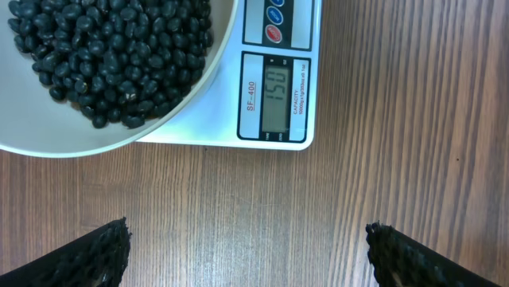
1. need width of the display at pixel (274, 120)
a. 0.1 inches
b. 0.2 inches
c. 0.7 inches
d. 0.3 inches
c. 0.7 inches
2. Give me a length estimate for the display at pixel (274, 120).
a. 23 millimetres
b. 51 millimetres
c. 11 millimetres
b. 51 millimetres
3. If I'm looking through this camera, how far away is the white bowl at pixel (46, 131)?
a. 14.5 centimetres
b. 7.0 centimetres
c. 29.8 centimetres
a. 14.5 centimetres
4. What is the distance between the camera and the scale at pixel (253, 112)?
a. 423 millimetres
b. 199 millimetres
b. 199 millimetres
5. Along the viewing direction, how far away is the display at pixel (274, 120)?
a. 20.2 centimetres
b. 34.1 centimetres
a. 20.2 centimetres
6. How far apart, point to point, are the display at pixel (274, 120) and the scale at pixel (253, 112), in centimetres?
1.8 centimetres.
